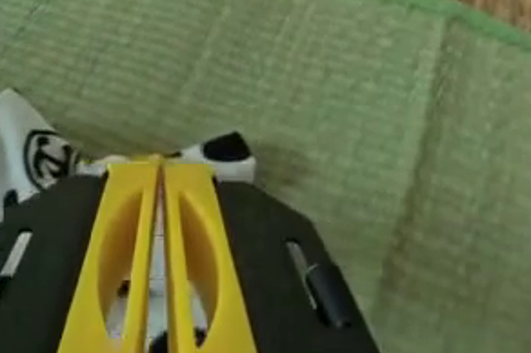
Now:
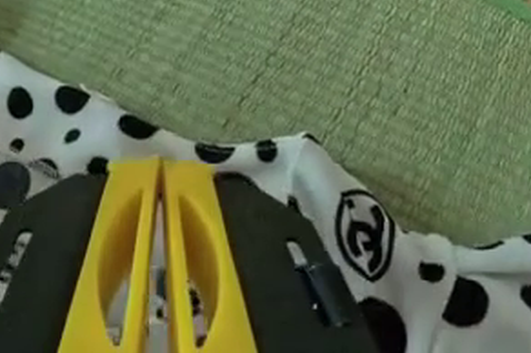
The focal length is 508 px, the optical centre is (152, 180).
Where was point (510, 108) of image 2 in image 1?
[233, 47]
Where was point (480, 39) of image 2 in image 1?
out of view
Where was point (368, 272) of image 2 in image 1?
hidden
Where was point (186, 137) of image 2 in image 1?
out of view
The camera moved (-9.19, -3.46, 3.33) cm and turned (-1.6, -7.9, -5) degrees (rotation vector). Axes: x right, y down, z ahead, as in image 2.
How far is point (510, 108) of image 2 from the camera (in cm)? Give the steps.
Same point in image 1: (233, 47)
Lens distortion: too large to triangulate
Estimated depth ≈ 21.2 cm
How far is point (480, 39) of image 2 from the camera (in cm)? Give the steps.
Same point in image 1: out of view, so can't triangulate
Estimated depth ≈ 22.8 cm
